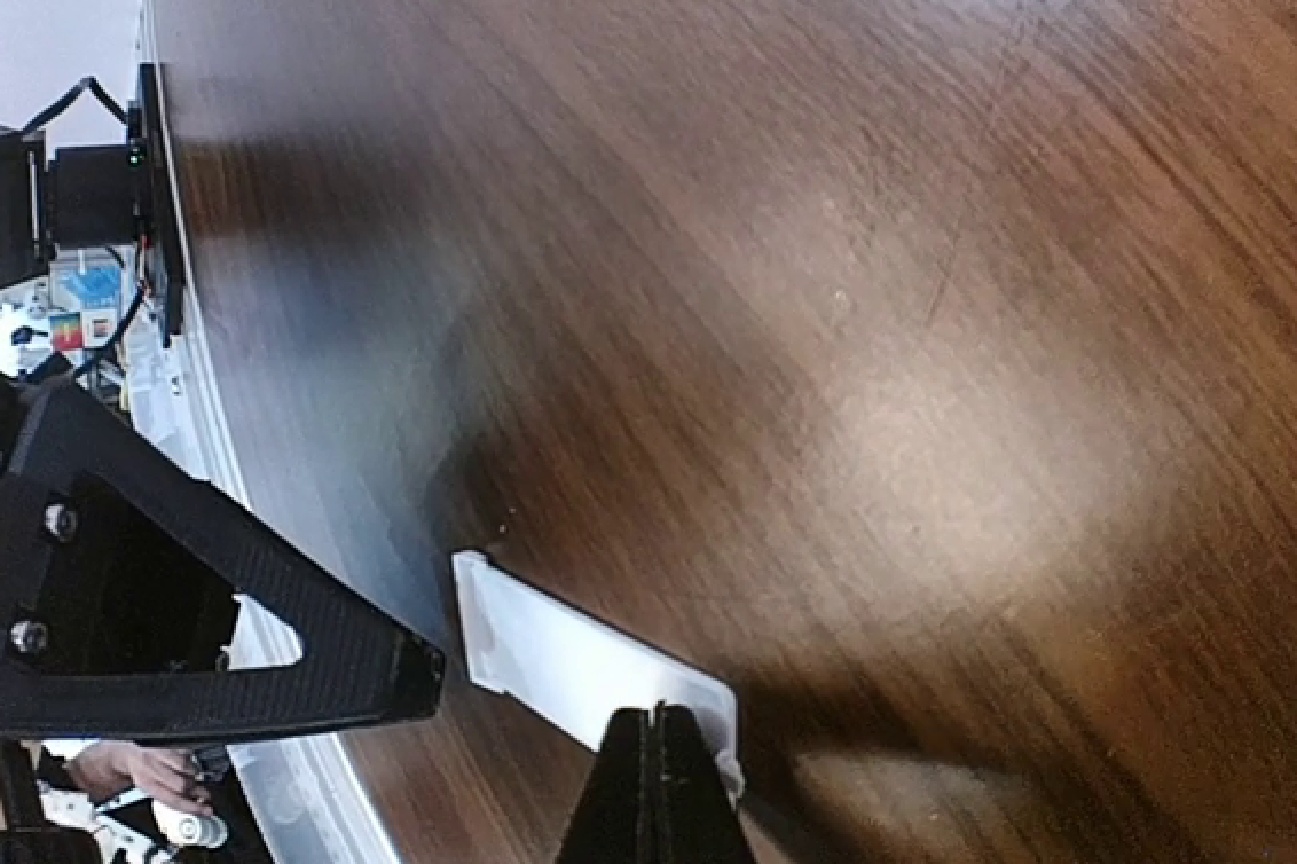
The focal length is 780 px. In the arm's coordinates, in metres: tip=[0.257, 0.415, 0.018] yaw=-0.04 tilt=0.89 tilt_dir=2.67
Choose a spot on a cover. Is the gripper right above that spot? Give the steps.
Cover: at (571, 652)
Spot straight below the gripper: (679, 727)
Offset right in the picture ≈ -0.021 m
Offset up in the picture ≈ 0.004 m
Picture right, in the arm's axes = (cos(yaw), sin(yaw)) = (cos(-0.04), sin(-0.04)) = (0.999, -0.040)
Picture up, in the arm's axes = (-sin(yaw), cos(yaw)) = (0.040, 0.999)
Move = offset right × picture right + offset up × picture up = -0.021 × (0.999, -0.040) + 0.004 × (0.040, 0.999) = (-0.021, 0.005) m
Goal = tip + move = (0.257, 0.415) + (-0.021, 0.005) = (0.236, 0.420) m
Distance to move = √((-0.021)² + 0.005²) = 0.022 m
Lined up (within 0.02 m)? 0.022 ≥ 0.02, so no
